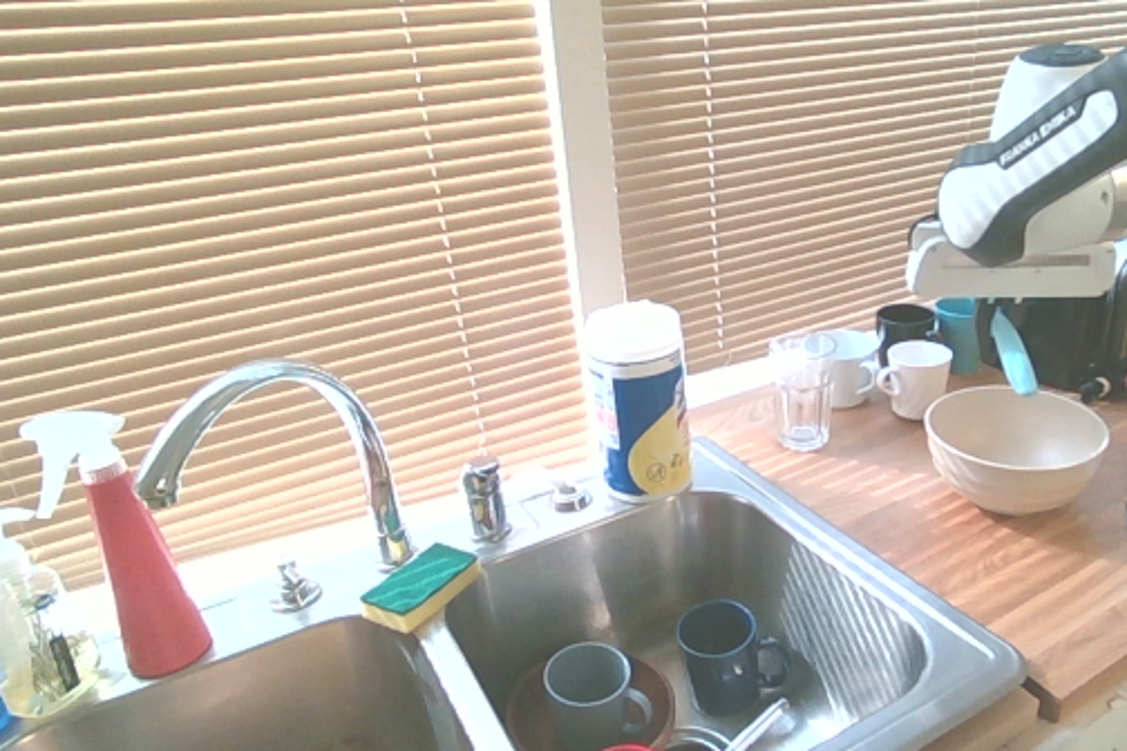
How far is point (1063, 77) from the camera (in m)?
0.704
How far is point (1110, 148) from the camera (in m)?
0.546
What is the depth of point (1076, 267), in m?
0.857
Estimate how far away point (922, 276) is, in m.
0.870
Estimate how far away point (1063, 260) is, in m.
0.855
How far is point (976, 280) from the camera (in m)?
0.872
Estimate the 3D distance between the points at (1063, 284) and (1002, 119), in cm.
20.4
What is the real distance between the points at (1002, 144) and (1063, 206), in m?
0.077
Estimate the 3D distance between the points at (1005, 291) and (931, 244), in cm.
9.9
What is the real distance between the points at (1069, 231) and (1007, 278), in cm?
19.0
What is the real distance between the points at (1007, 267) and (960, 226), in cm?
20.0
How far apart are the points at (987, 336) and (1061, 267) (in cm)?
10.8
